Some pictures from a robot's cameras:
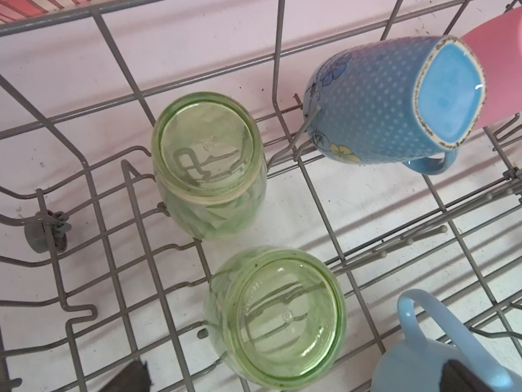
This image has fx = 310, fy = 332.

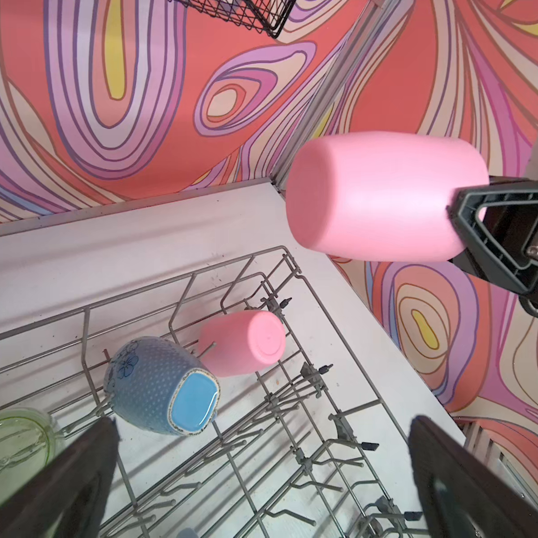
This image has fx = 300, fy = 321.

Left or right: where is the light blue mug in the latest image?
left
